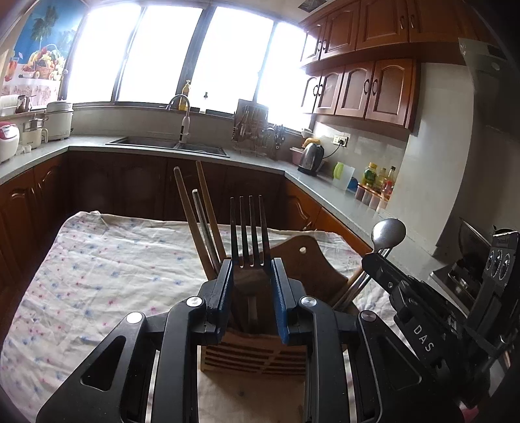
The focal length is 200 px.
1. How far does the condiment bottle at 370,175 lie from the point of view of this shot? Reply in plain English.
I'd estimate 1.102 m.
